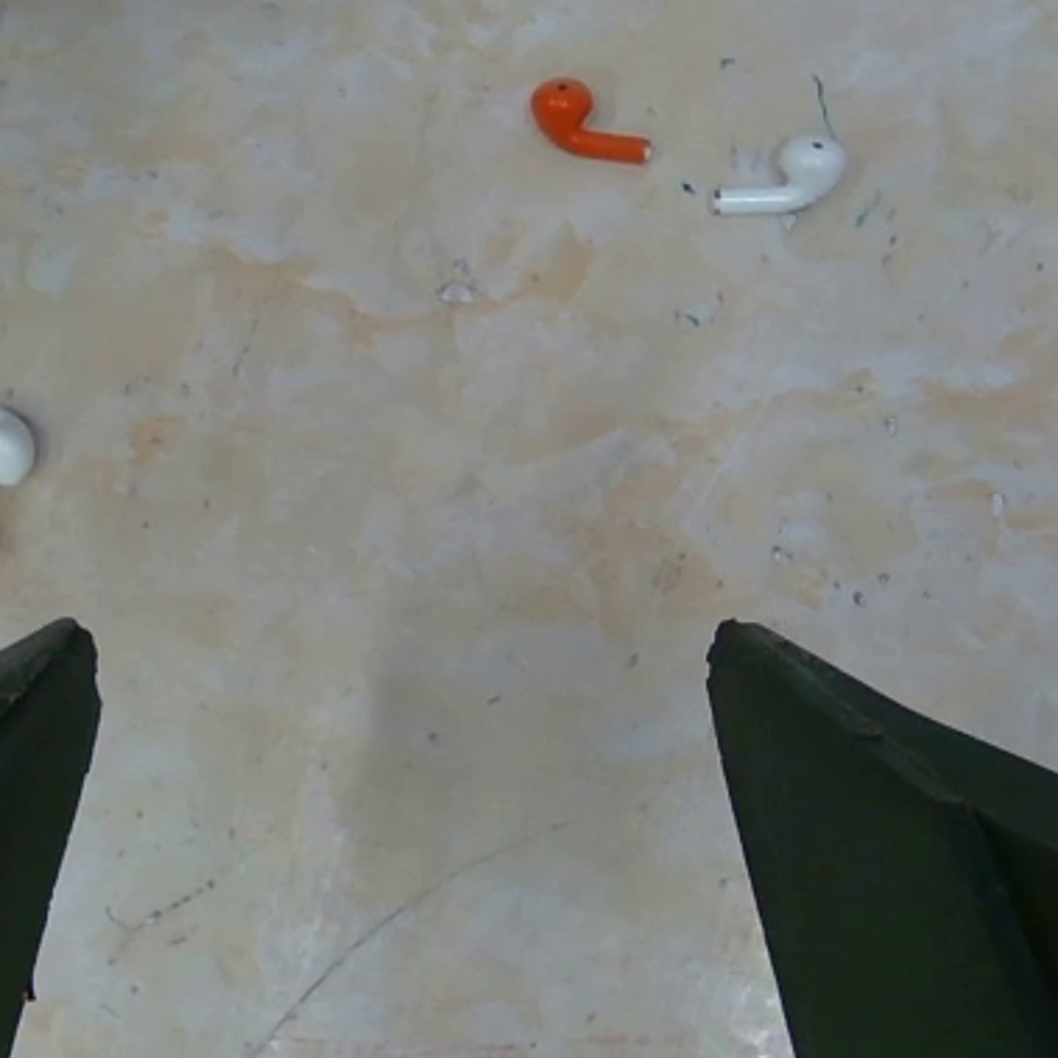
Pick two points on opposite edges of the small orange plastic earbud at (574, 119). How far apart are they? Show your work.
Real span ≈ 2.9 cm
Opposite edges: (540, 89), (626, 164)
Span in the image = sqrt((626 - 540)^2 + (164 - 89)^2) = 114 px
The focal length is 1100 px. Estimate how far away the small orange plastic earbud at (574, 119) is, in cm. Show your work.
Depth = focal length * real span / span in the image = 1100 * 2.9 / 114 = 28.0 cm
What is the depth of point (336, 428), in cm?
27.6
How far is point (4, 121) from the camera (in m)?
0.300
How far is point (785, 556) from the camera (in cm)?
25.9
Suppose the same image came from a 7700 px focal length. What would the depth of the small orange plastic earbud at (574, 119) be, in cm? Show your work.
Depth = focal length * real span / span in the image = 7700 * 2.9 / 114 = 195.9 cm
